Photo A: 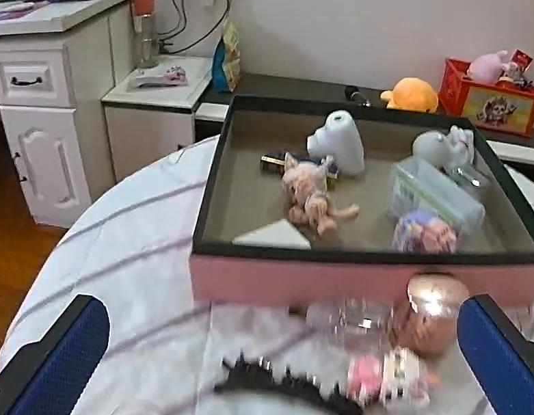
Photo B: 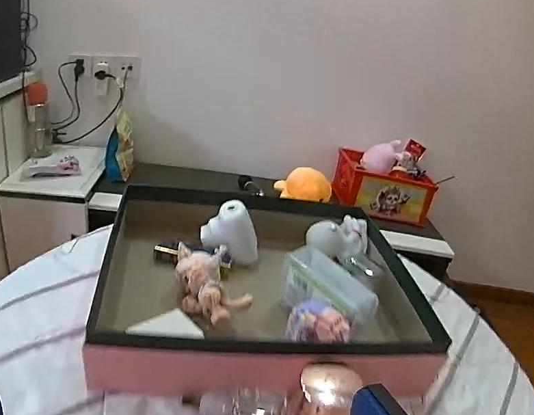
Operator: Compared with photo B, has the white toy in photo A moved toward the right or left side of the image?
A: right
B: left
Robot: A
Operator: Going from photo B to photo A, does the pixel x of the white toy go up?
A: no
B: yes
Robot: B
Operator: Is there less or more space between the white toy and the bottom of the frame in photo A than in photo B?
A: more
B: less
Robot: A
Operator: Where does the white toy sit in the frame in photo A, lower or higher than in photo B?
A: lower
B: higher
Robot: B
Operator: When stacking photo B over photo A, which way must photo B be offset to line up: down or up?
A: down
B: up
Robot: B
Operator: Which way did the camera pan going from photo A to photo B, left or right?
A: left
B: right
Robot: B
